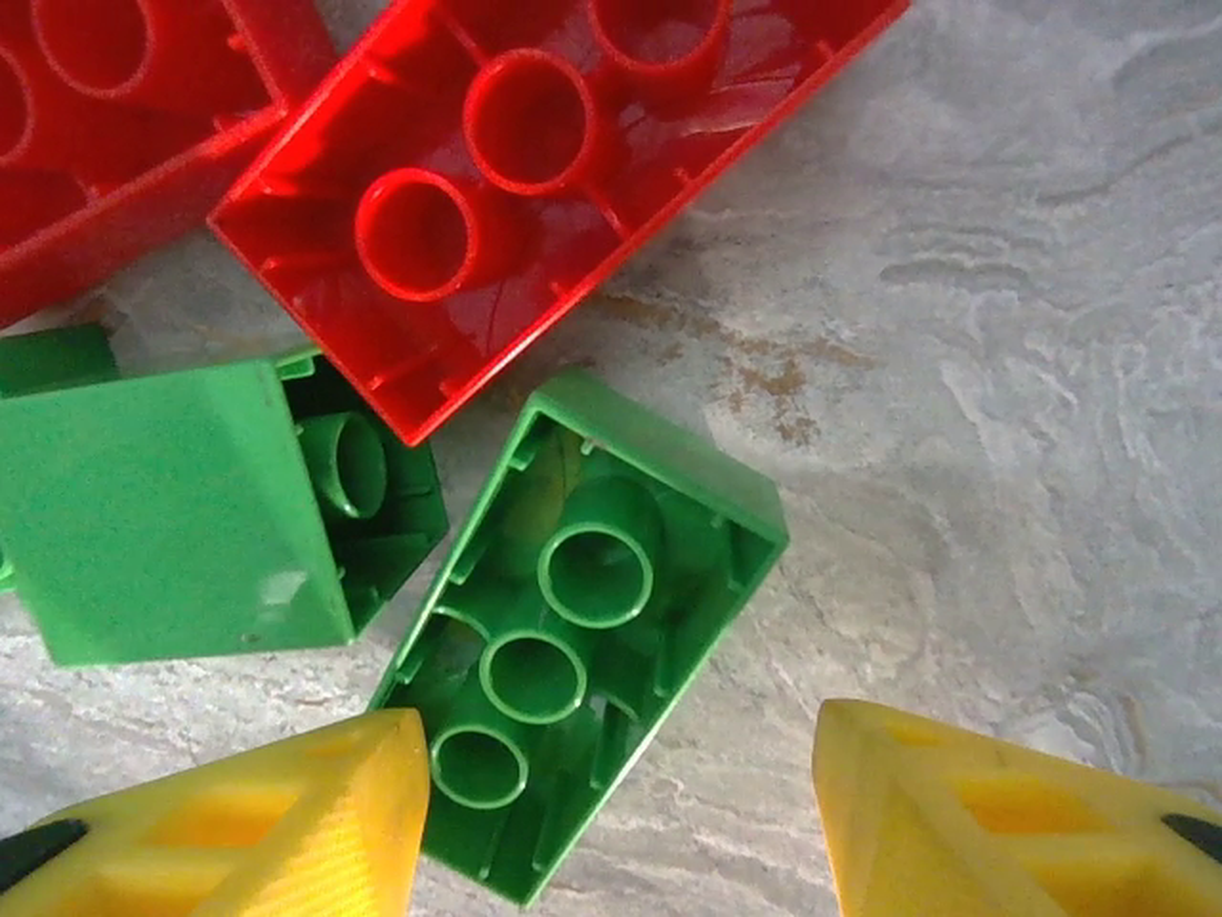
length estimate for the green brick @ (510, 648): 64 mm
the green brick @ (510, 648)_width: 30 mm
depth at the red lego @ (493, 148): 76 mm
distance camera to the green brick @ (510, 648): 92 mm
